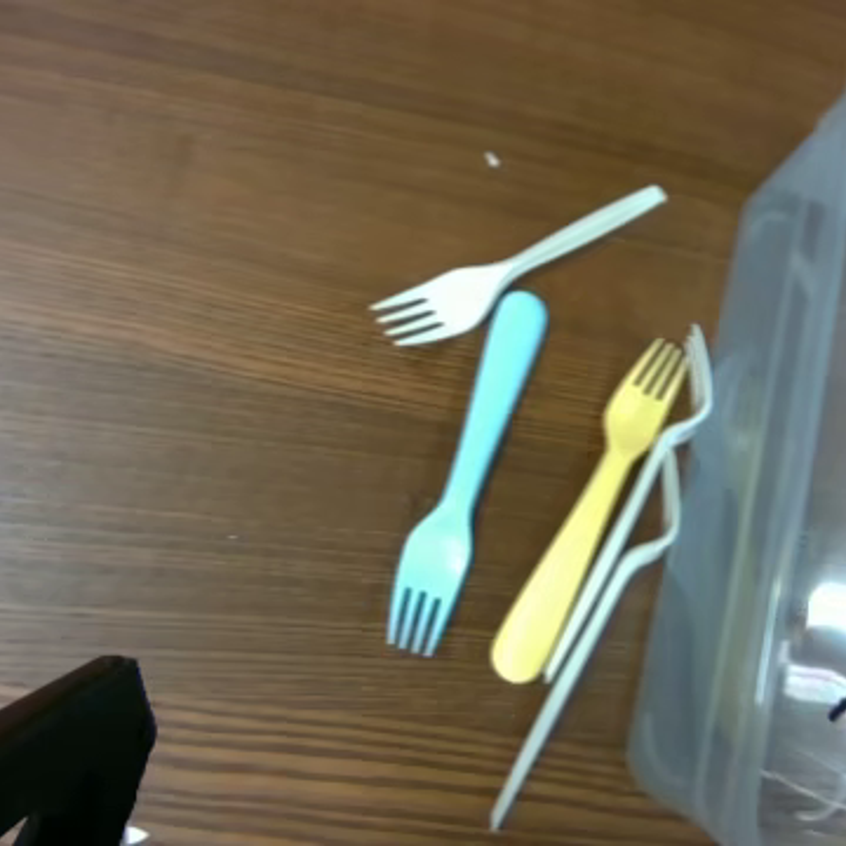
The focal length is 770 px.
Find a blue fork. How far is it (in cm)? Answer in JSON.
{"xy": [435, 551], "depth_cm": 29.7}
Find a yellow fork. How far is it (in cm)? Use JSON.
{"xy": [640, 403], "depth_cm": 33.9}
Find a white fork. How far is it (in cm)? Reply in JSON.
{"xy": [435, 309], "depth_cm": 32.5}
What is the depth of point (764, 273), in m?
0.381
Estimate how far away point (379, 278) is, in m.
0.324
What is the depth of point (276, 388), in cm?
30.1
